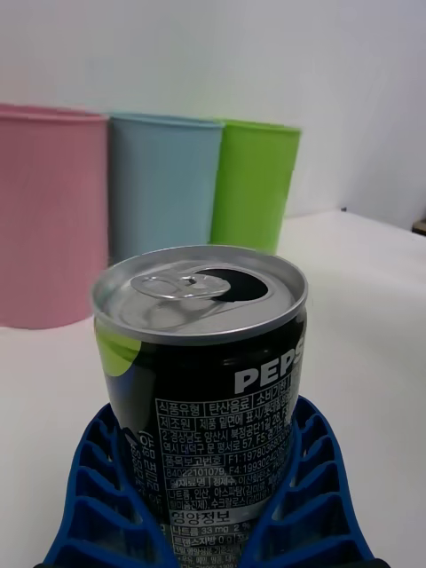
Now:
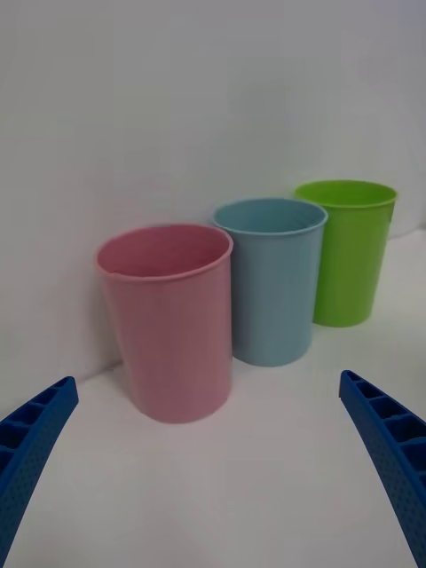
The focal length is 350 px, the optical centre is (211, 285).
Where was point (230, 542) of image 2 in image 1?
[45, 435]
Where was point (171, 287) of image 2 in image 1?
[12, 130]
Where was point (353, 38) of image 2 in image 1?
out of view
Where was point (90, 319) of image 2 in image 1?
out of view
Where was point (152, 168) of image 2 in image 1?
[31, 34]
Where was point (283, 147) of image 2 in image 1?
[196, 68]
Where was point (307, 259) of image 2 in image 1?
[197, 164]
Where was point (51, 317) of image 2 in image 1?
out of view
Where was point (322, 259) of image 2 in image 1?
[223, 187]
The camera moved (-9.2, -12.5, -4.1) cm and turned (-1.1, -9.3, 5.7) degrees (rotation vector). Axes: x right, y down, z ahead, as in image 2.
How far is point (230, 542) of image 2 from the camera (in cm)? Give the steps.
Same point in image 1: (45, 435)
Lens distortion: small
Corrected for the turn = (45, 435) rotated by (1.1, 9.3, -5.7) degrees = (125, 431)
Shift in y = 431 - 542 = -111 px
Pixels from centre = 431 - 285 = 146 px
Depth = (focal length * move down - pixels from centre * move ahead) / shift = (350 * (-12.5) - 146 * (-4.1)) / (-111) = (-4375 - (-598.6)) / (-111) = -3776.4 / (-111) = 34.0 cm
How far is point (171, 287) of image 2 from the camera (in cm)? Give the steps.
Same point in image 1: (12, 130)
Lens distortion: small
Corrected for the turn = (12, 130) rotated by (1.1, 9.3, -5.7) degrees = (67, 151)
Shift in y = 151 - 287 = -136 px
Pixels from centre = 151 - 285 = -134 px
Depth = (focal length * move down - pixels from centre * move ahead) / shift = (350 * (-12.5) - (-134) * (-4.1)) / (-136) = (-4375 - 549.4) / (-136) = -4924.4 / (-136) = 36.2 cm
